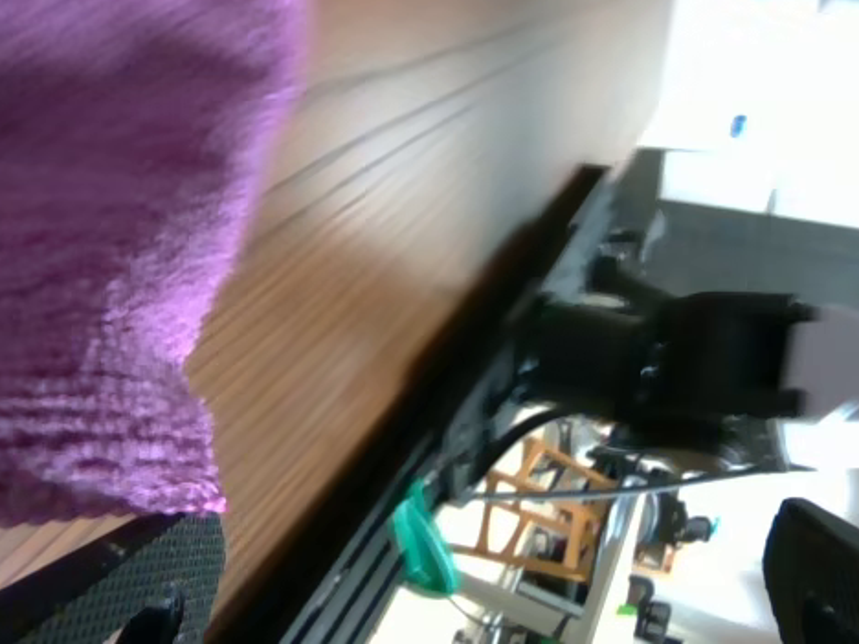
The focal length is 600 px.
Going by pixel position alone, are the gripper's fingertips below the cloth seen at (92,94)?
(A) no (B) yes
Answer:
B
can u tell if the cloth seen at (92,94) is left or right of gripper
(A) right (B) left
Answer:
B
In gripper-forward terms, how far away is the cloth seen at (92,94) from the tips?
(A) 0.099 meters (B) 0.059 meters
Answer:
B
